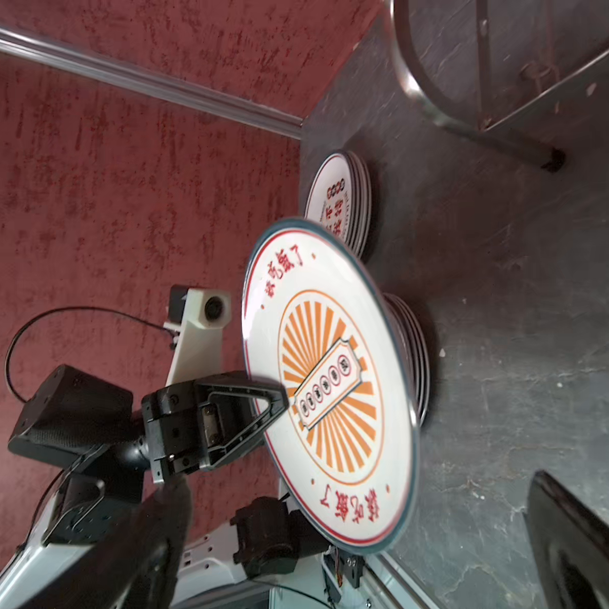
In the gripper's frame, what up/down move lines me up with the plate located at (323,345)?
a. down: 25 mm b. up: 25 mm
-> a.
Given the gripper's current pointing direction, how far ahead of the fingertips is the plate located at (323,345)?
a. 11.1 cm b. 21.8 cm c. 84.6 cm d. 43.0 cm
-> a.
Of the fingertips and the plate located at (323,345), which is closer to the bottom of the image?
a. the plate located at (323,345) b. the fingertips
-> b.
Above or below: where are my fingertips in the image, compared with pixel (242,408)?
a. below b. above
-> a.
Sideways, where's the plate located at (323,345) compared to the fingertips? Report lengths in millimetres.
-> left: 19 mm
